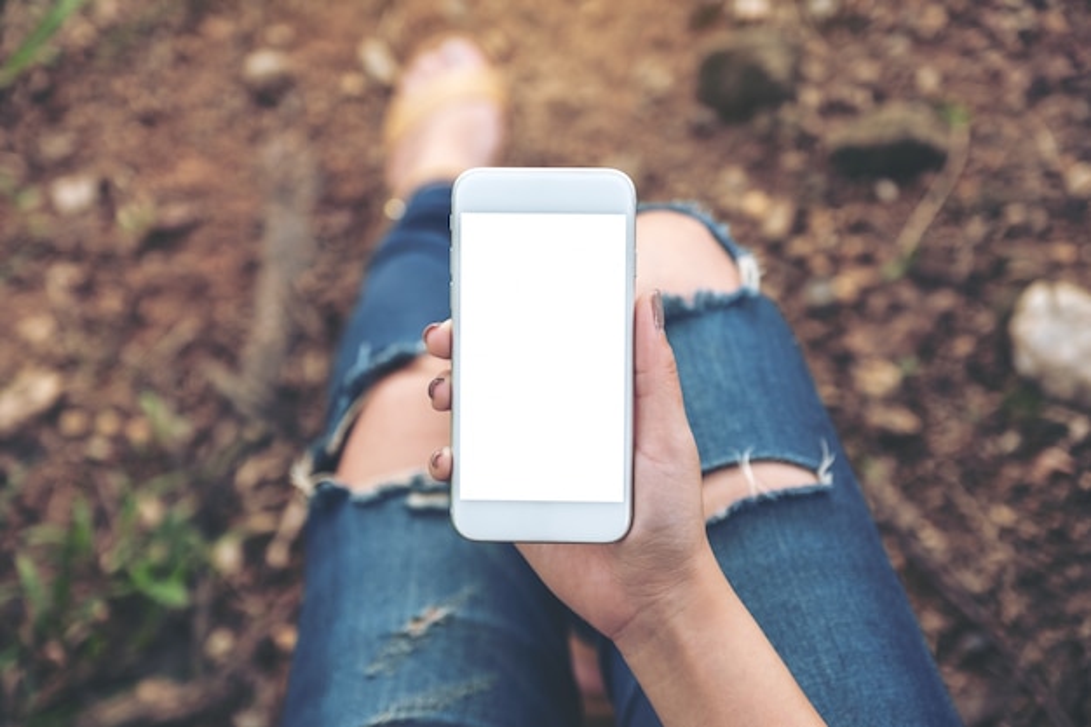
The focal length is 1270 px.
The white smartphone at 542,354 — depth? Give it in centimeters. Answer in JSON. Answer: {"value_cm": 47.5}
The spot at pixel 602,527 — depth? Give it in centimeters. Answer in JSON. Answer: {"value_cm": 46.6}
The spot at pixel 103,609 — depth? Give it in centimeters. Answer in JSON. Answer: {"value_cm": 63.7}
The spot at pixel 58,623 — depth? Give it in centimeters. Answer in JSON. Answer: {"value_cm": 61.6}
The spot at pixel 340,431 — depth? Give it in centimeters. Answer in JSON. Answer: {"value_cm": 57.7}
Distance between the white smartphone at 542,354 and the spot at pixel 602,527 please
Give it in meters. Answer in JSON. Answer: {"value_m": 0.068}
